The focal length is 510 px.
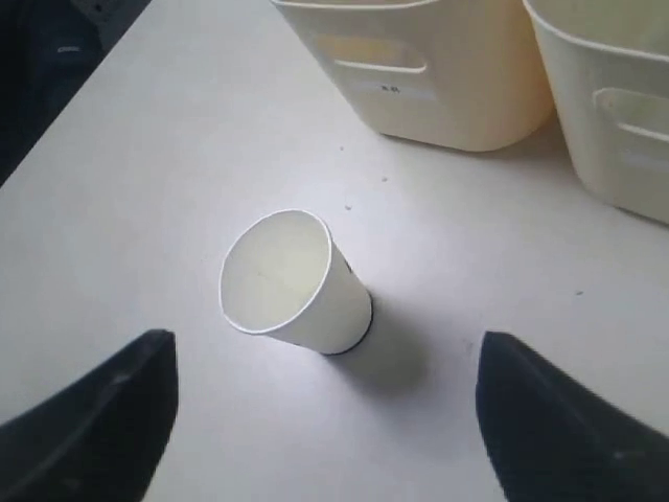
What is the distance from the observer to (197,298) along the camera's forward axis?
16.50 inches

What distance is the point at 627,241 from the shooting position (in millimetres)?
289

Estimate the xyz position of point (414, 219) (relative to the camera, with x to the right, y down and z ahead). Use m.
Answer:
(0.057, -0.007, 0.360)

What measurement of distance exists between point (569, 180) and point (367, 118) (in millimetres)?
149

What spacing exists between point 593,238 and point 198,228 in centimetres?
31.5

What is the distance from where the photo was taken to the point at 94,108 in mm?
668

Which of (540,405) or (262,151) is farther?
(262,151)

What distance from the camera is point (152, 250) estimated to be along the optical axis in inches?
18.70

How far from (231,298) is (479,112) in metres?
0.185

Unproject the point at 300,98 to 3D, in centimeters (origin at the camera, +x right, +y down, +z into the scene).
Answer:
(-3.0, -12.2, 48.3)

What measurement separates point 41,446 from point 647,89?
213 mm

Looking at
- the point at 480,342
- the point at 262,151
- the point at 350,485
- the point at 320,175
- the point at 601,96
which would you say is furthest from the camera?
the point at 262,151

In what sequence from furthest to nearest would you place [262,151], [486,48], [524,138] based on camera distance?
[262,151]
[524,138]
[486,48]

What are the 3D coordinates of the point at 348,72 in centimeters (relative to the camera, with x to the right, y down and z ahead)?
(1.0, -10.2, 33.7)

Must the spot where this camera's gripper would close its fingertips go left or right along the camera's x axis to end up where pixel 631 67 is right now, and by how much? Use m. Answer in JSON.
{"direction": "right", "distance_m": 0.107}

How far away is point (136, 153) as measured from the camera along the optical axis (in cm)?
56.8

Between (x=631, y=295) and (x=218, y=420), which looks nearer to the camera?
(x=631, y=295)

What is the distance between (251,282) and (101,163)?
1.196ft

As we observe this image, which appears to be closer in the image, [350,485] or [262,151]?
[350,485]

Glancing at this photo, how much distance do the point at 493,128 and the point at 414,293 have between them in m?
0.116

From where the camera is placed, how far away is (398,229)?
362mm

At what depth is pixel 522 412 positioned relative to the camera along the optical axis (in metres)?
0.090

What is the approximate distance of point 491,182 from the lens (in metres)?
0.346

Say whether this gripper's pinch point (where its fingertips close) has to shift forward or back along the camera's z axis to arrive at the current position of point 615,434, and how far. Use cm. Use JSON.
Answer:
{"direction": "back", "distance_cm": 4.4}

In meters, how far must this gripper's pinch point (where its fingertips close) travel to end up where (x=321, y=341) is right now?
0.184

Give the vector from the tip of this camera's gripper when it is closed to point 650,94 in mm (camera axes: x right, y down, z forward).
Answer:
(119, -82, 73)

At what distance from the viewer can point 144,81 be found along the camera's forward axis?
25.19 inches
